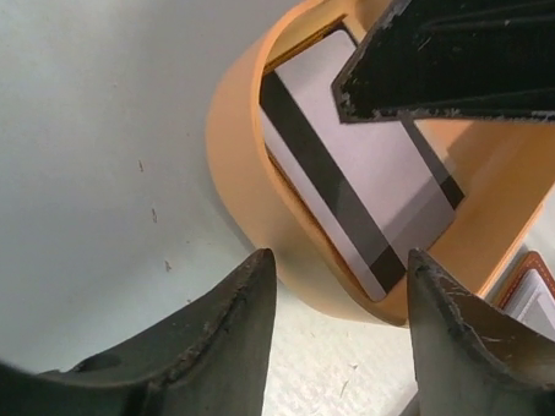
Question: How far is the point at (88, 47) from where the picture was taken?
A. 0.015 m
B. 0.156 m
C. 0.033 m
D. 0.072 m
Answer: B.

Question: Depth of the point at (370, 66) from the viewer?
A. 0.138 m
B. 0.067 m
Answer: A.

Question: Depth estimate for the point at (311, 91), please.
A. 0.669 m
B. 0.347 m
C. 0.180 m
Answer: C.

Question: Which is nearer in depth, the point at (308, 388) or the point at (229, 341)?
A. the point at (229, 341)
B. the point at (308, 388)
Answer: A.

